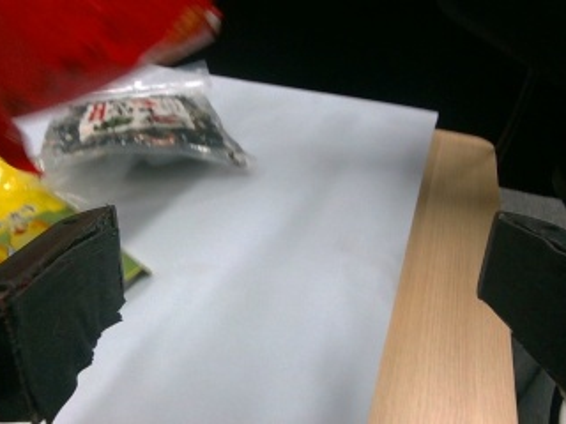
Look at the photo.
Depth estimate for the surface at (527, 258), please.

Approx. 81 mm.

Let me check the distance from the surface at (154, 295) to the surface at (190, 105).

Approx. 252 mm.

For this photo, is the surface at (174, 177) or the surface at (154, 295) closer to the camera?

The surface at (154, 295).

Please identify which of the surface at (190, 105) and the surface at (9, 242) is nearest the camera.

The surface at (9, 242).

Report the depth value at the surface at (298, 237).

Approx. 286 mm.

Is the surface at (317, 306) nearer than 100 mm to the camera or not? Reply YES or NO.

NO.

